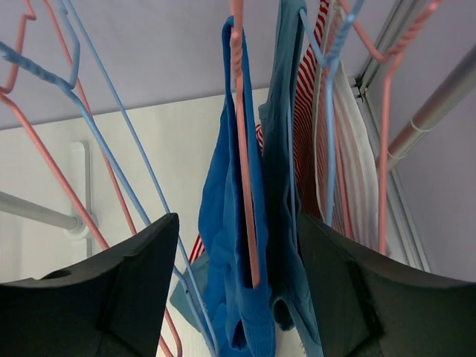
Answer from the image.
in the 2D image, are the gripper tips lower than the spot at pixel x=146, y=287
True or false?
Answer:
false
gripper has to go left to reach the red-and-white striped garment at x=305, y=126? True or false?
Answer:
false
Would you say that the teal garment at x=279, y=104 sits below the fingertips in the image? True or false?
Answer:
false
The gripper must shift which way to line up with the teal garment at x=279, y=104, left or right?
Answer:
right
